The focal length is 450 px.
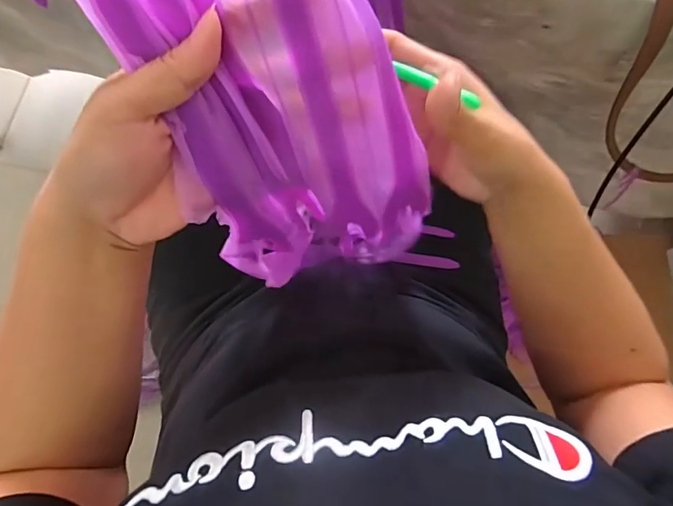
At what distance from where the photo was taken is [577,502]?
20.6 centimetres

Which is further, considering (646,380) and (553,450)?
(646,380)

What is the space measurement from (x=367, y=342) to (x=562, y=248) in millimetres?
156

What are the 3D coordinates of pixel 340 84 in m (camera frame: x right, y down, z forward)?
(0.002, -0.083, 0.221)

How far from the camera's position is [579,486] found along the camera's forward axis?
215 mm

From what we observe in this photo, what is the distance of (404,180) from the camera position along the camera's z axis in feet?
0.908

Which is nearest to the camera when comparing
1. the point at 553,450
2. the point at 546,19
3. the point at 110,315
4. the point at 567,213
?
the point at 553,450

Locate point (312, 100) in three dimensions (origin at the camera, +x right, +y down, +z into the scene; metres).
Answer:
(-0.012, -0.076, 0.224)

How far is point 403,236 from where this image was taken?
428mm

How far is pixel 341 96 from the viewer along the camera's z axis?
225 millimetres

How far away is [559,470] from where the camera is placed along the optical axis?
0.220m

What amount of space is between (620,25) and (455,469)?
0.441m

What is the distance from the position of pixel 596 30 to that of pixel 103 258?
485 mm

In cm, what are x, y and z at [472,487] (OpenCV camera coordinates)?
(6.3, 10.7, 20.8)

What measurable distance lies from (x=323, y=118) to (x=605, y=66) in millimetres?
401

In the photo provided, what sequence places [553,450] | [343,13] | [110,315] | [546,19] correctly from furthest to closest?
[546,19], [110,315], [553,450], [343,13]

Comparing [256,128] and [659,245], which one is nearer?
[256,128]

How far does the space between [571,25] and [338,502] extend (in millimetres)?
480

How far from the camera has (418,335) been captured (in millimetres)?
348

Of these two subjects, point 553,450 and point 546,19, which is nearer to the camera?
point 553,450

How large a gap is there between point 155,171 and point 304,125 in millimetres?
76

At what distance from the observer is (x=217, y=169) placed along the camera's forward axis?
239 mm

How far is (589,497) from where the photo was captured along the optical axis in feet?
0.691
